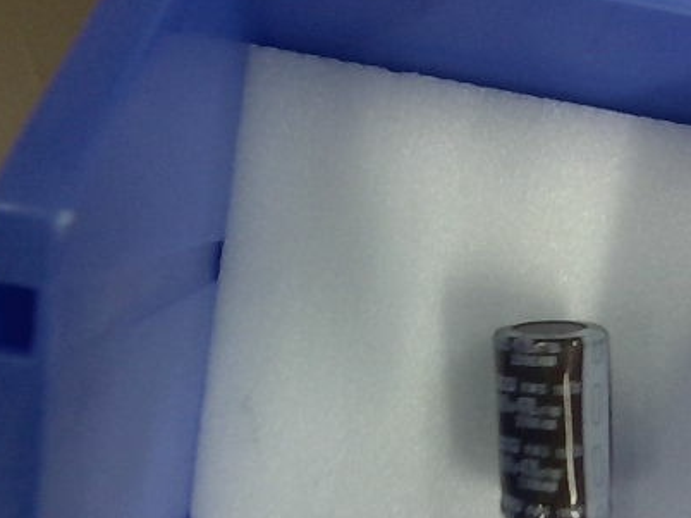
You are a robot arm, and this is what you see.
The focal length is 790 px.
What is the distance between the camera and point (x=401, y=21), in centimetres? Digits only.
20.5
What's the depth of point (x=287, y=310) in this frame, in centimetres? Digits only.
23.4
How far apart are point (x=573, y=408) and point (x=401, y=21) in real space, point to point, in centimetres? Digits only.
11.1
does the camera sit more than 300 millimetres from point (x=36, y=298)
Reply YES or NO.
NO
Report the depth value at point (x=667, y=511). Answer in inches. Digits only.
9.2
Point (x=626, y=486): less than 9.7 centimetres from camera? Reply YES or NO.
NO
